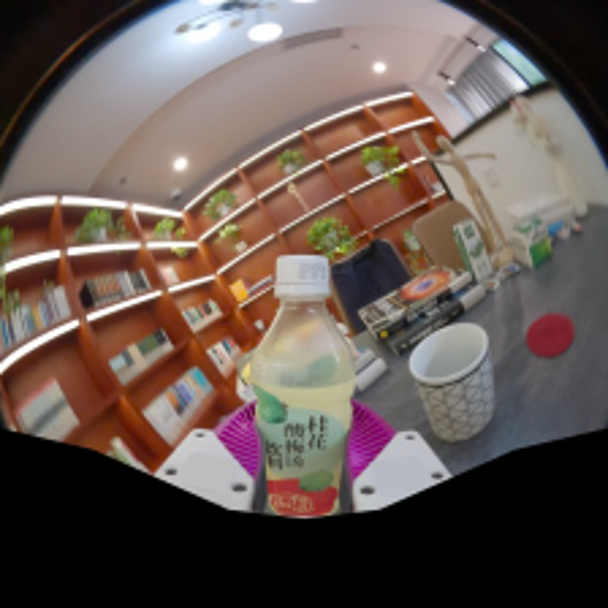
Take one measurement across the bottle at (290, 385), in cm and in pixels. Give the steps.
Actual size ≈ 4.6 cm
Edges: (253, 385), (354, 385)
Size in the image = 354 - 253 = 101 px
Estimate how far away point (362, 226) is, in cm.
227.4
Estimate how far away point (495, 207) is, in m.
0.81
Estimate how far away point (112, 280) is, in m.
1.21
